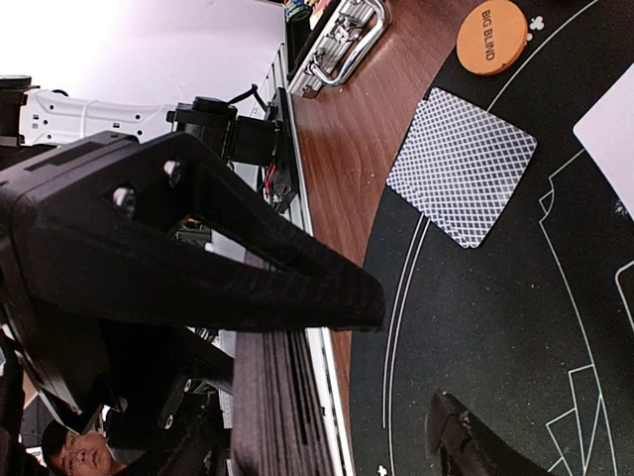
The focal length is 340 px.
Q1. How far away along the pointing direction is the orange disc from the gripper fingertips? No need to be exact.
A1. 4 inches.

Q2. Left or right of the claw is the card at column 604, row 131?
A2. Right.

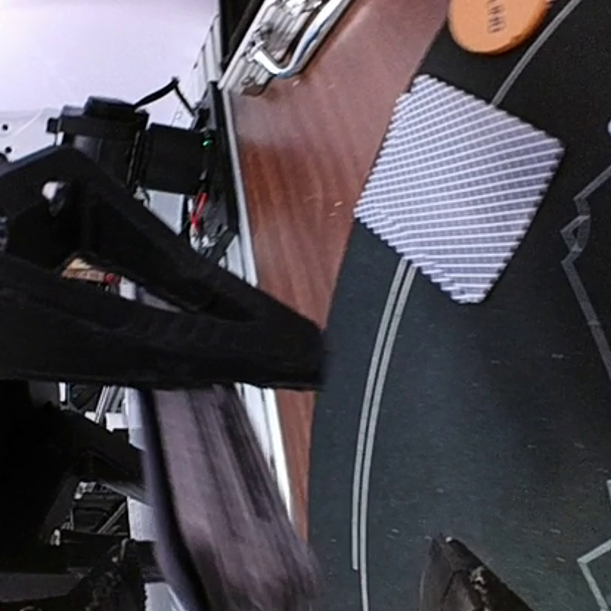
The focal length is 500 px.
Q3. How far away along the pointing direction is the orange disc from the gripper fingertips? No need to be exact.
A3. 5 inches.

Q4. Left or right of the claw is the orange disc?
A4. Right.

